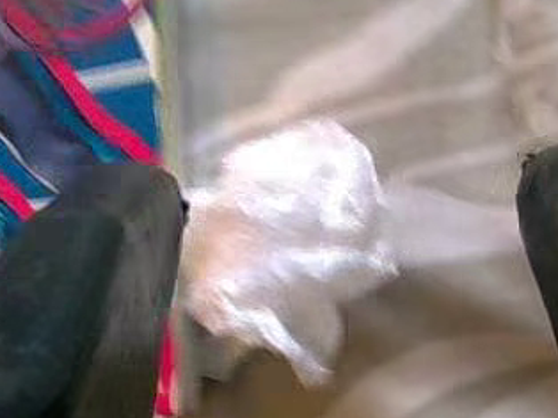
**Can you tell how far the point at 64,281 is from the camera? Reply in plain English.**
From the viewpoint of this photo, the point at 64,281 is 6.4 centimetres away.

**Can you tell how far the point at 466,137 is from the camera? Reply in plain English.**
From the viewpoint of this photo, the point at 466,137 is 14.9 centimetres away.

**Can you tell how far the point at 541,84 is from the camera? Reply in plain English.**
From the viewpoint of this photo, the point at 541,84 is 14.6 centimetres away.

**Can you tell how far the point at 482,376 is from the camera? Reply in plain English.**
From the viewpoint of this photo, the point at 482,376 is 15.3 centimetres away.

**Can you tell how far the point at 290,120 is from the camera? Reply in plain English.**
From the viewpoint of this photo, the point at 290,120 is 15.5 centimetres away.

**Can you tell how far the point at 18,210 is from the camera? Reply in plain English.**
From the viewpoint of this photo, the point at 18,210 is 15.6 centimetres away.

